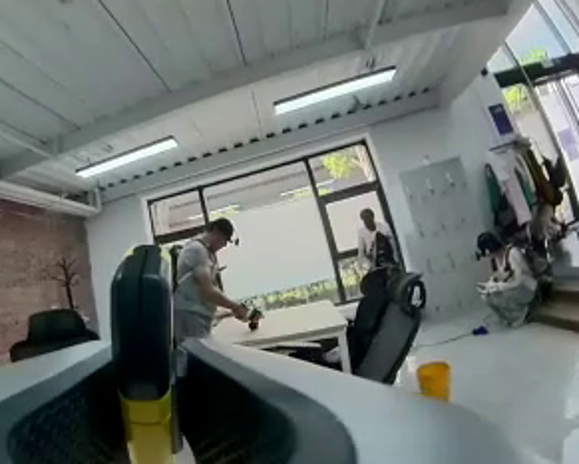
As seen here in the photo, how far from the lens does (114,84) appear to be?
6.497ft

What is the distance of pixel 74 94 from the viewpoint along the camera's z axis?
73.36 inches

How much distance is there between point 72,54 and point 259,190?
131.49 inches

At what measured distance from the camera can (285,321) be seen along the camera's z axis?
7.809 feet

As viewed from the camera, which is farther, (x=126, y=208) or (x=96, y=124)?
(x=126, y=208)

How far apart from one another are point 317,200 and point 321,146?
78.0cm

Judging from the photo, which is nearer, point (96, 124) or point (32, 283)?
point (96, 124)

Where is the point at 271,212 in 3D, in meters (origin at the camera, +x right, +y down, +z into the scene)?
(-0.255, -0.291, 4.586)

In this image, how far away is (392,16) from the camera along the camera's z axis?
2.39m

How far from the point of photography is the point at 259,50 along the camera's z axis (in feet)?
7.54

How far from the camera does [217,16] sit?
174.8 centimetres

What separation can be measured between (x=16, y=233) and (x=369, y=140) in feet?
16.34

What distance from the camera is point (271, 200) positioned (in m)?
4.60

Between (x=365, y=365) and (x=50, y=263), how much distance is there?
3958mm

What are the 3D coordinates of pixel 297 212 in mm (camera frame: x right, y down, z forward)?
(119, -286, 4590)

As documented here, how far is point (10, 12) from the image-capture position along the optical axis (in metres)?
0.92

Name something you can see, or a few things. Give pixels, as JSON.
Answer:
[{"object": "knife", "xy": [146, 431]}]

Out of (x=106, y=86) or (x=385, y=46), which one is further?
(x=385, y=46)
